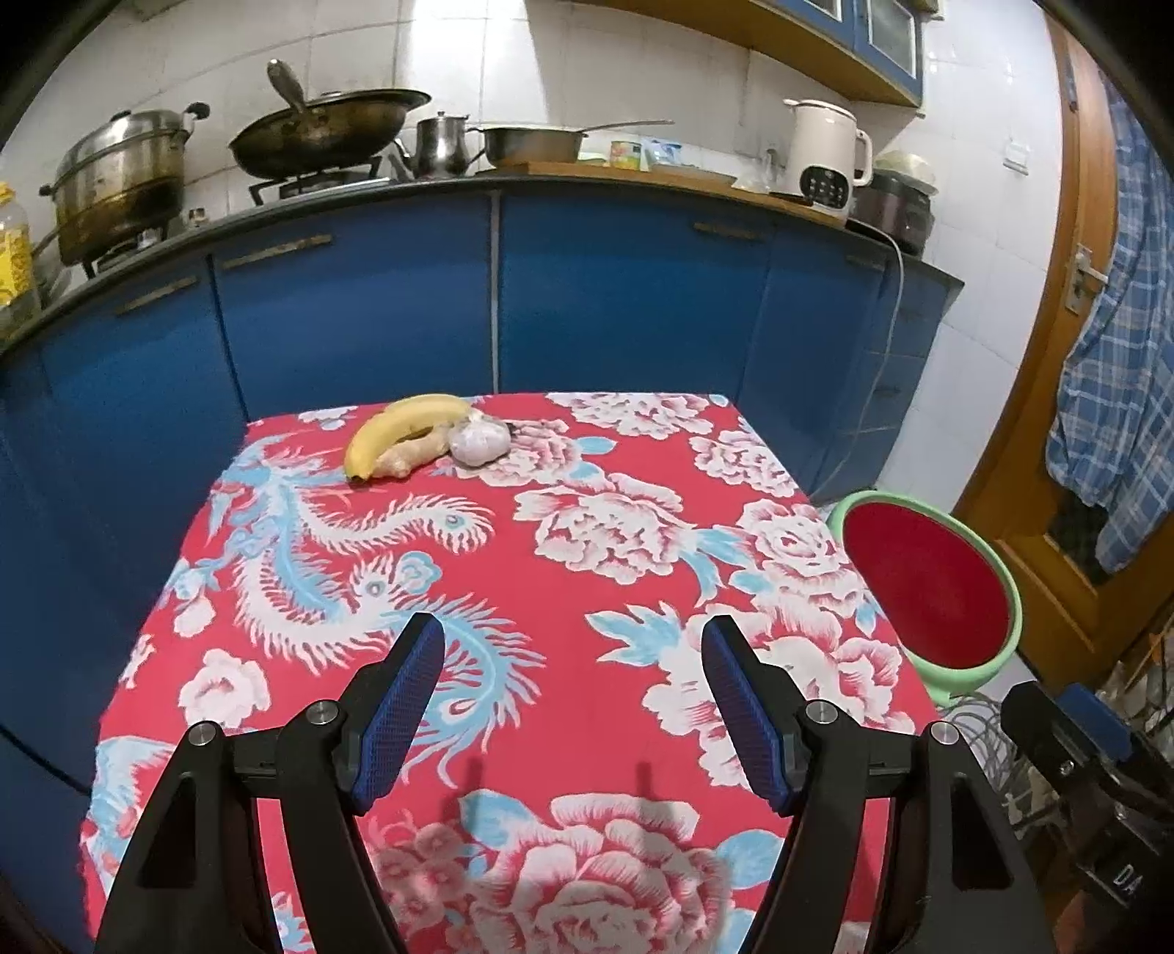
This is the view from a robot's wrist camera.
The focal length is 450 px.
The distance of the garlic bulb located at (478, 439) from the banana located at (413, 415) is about 8.4 centimetres.
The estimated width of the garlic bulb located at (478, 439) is 5.1 centimetres.
